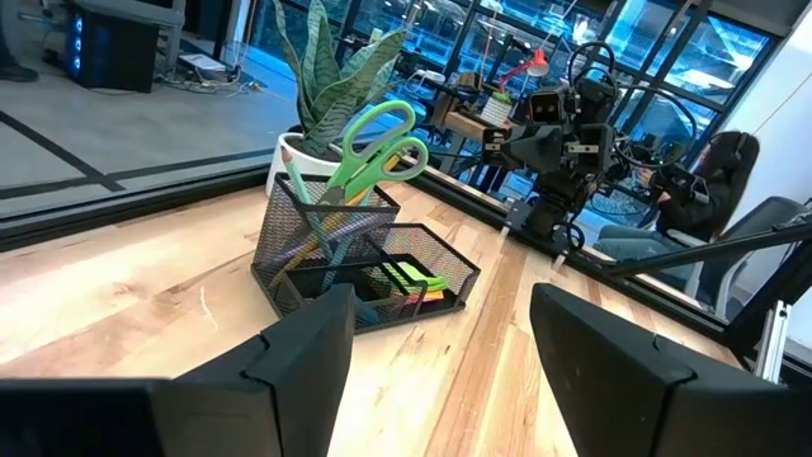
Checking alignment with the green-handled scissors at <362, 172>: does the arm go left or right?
left

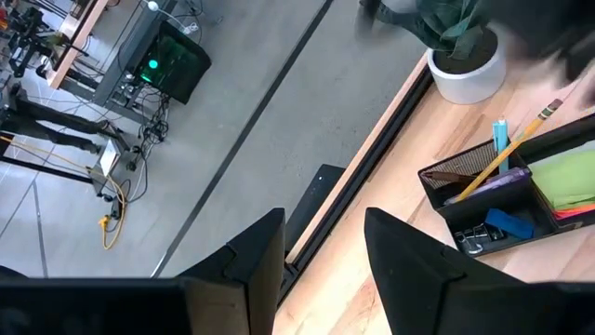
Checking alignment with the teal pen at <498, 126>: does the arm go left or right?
right

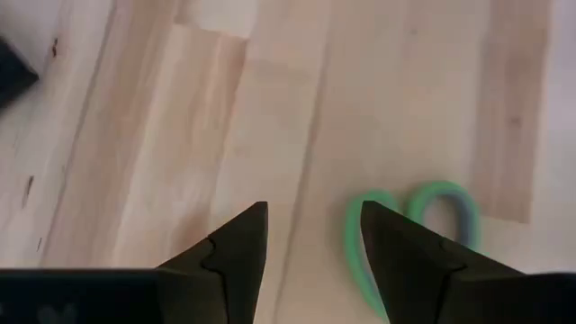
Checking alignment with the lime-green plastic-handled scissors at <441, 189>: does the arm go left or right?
right

